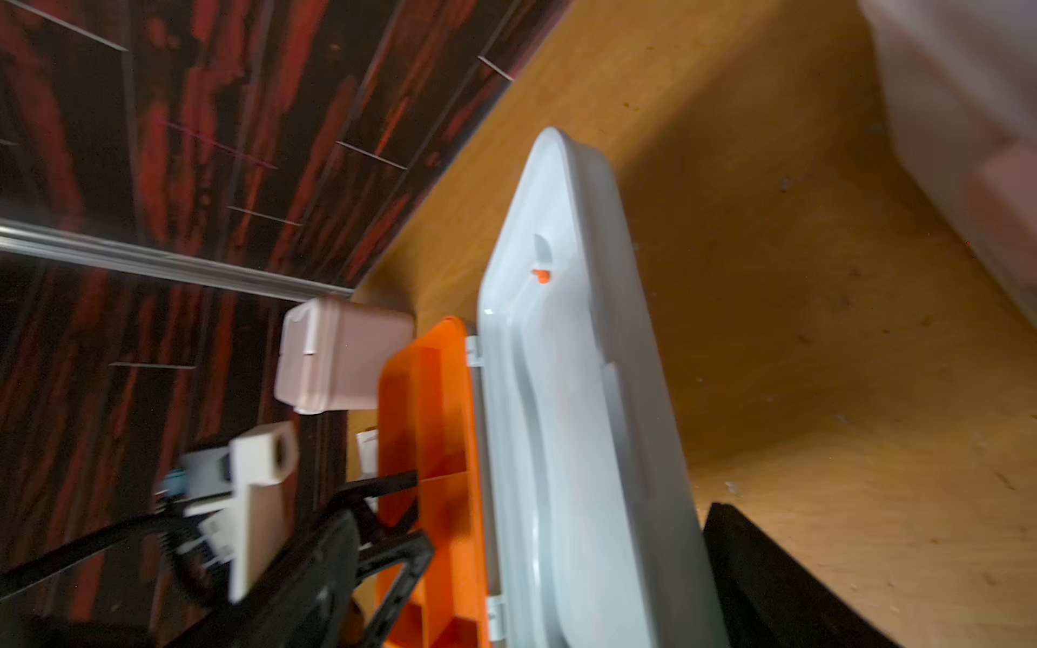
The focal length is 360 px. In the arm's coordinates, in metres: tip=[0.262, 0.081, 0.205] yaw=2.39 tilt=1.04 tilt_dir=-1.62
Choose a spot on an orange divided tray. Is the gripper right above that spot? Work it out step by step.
Orange divided tray: at (448, 457)
Going straight down, the gripper lands at: (765, 468)
Error right in the image ≈ -0.195 m
Error up in the image ≈ -0.001 m
Image right, in the arm's axes = (cos(yaw), sin(yaw)) = (cos(2.39), sin(2.39)) = (-0.731, 0.683)
Image up, in the arm's axes = (-sin(yaw), cos(yaw)) = (-0.683, -0.731)
Move = error right × image right + error up × image up = -0.195 × (-0.731, 0.683) + (-0.001) × (-0.683, -0.731) = (0.143, -0.132) m
Goal = tip + move = (0.262, 0.081) + (0.143, -0.132) = (0.405, -0.051) m
Length of the move = √(0.143² + (-0.132)²) = 0.195 m
Lined up (within 0.02 m)? 0.195 ≥ 0.02, so no
